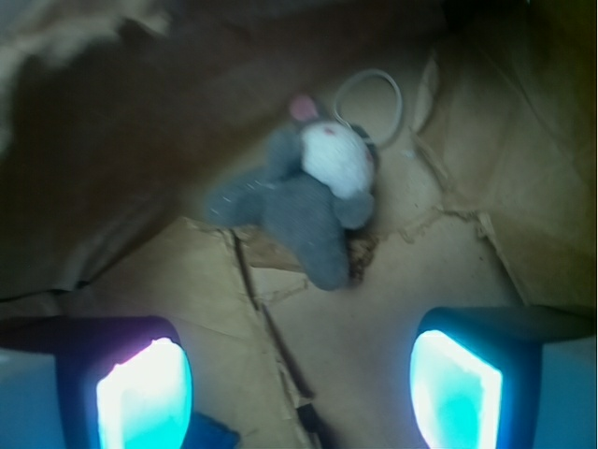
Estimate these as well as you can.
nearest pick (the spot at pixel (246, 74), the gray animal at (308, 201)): gray animal at (308, 201)
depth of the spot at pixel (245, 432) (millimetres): 146
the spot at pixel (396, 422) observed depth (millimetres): 131
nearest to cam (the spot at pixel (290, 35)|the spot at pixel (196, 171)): spot at pixel (290, 35)
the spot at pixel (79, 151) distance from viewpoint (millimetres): 103
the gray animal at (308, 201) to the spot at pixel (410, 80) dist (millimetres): 76
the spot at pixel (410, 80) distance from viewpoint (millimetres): 132
